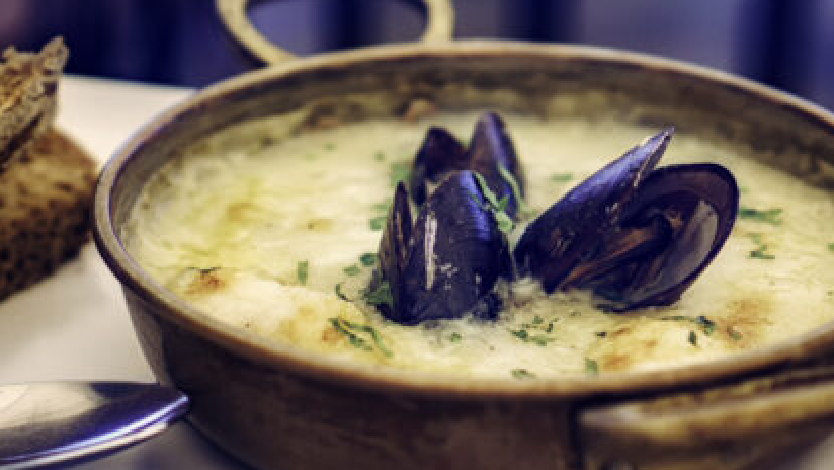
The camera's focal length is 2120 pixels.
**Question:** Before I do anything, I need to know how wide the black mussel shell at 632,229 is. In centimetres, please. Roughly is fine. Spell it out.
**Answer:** three centimetres

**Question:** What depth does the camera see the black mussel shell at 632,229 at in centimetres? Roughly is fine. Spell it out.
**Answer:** forty-four centimetres

